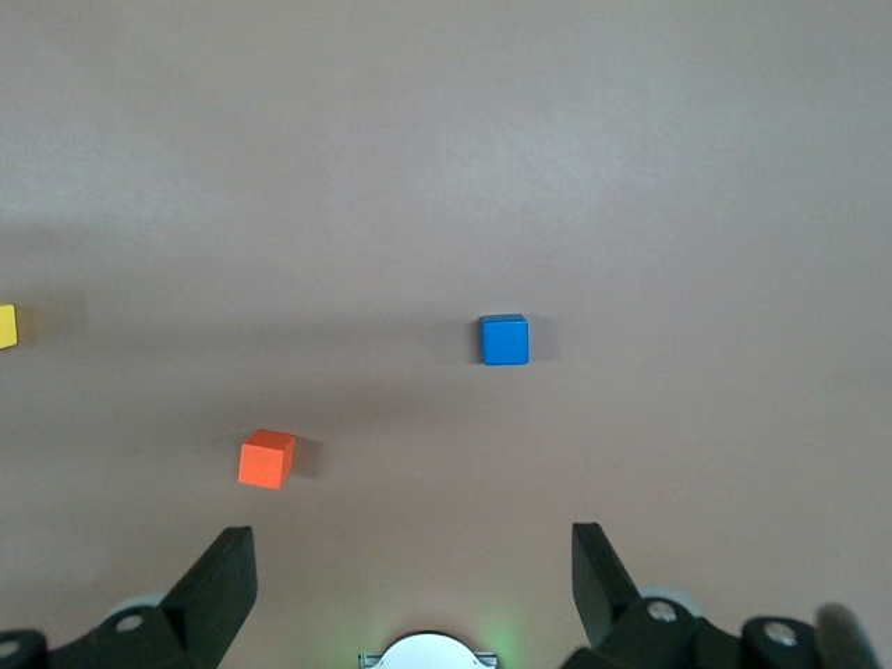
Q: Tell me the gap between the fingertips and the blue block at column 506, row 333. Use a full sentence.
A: Measured at the fingertips, my distance to the blue block at column 506, row 333 is 17.2 inches.
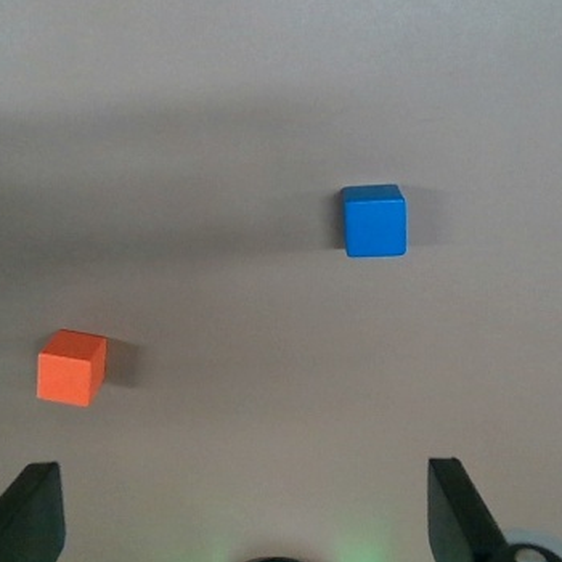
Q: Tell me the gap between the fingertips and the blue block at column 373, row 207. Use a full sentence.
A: Measured at the fingertips, my distance to the blue block at column 373, row 207 is 14.3 inches.
